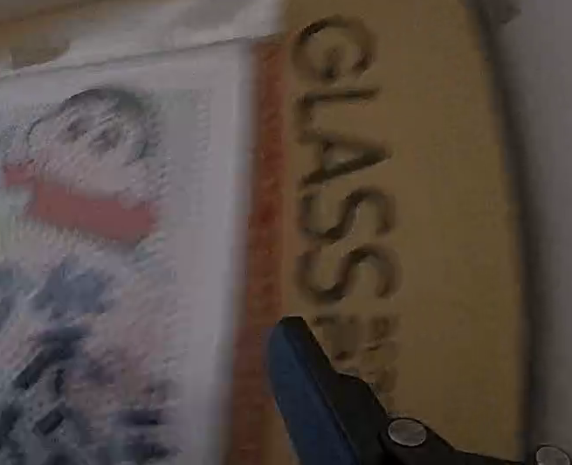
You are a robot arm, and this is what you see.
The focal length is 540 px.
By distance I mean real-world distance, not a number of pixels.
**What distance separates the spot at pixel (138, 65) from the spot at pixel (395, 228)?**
9.1cm

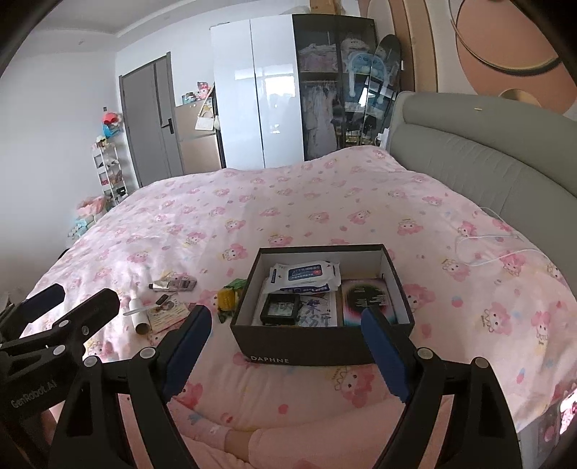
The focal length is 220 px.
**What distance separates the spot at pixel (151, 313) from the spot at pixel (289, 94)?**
193.9cm

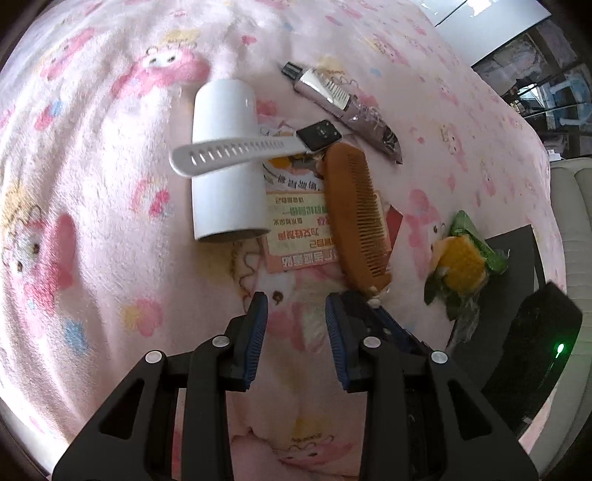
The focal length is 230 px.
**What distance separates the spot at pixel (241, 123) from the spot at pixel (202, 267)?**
8.1cm

